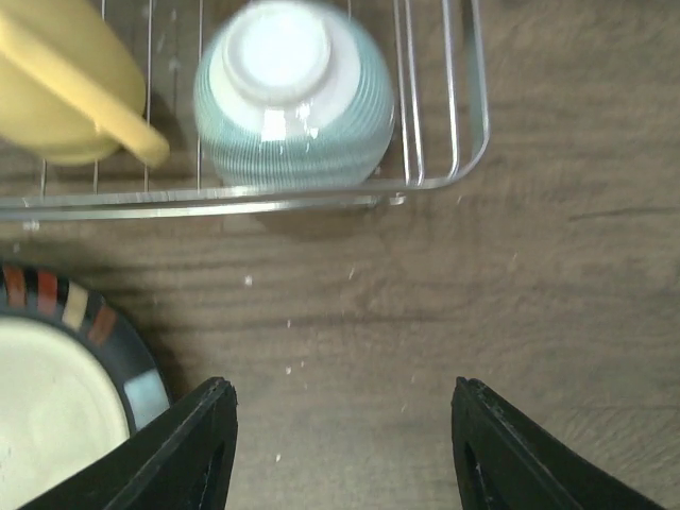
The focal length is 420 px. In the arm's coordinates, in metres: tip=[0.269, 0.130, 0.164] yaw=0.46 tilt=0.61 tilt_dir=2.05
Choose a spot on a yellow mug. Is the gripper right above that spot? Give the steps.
Yellow mug: at (71, 82)
Spot straight below the gripper: (348, 356)
Error right in the picture ~ -0.112 m
Error up in the picture ~ 0.115 m
Picture right, in the arm's axes = (cos(yaw), sin(yaw)) = (cos(0.46), sin(0.46)) = (0.896, 0.444)
Picture up, in the arm's axes = (-sin(yaw), cos(yaw)) = (-0.444, 0.896)
Move = error right * picture right + error up * picture up = -0.112 * (0.896, 0.444) + 0.115 * (-0.444, 0.896) = (-0.151, 0.053) m
Target = tip + move = (0.269, 0.130) + (-0.151, 0.053) = (0.118, 0.183) m
Length of the move = sqrt((-0.151)**2 + 0.053**2) = 0.160 m
Lined up (within 0.02 m)? 0.160 >= 0.02, so no
